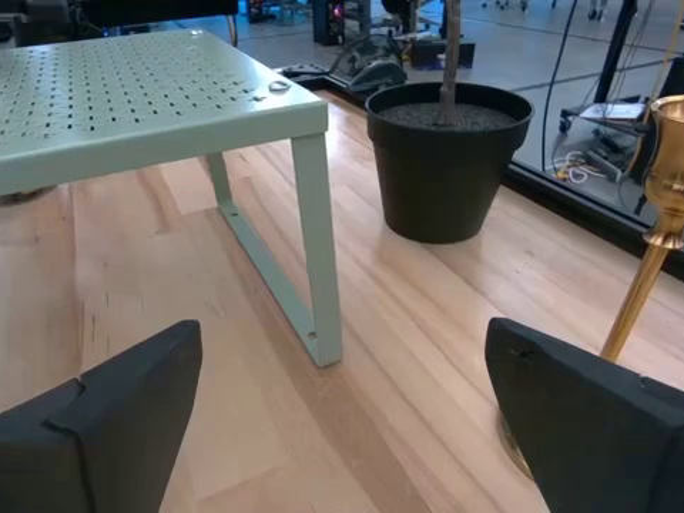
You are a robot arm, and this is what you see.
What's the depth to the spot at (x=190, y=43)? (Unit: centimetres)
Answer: 28.6 centimetres
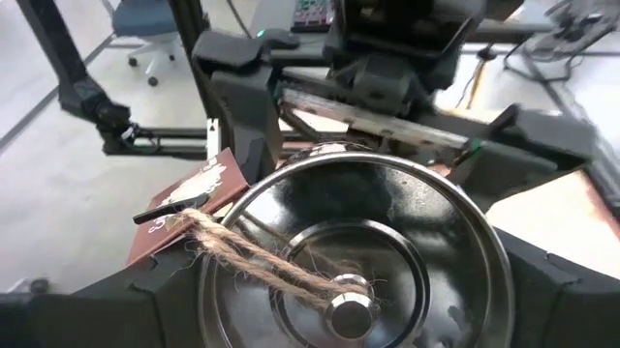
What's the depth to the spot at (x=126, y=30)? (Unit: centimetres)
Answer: 197.8 centimetres
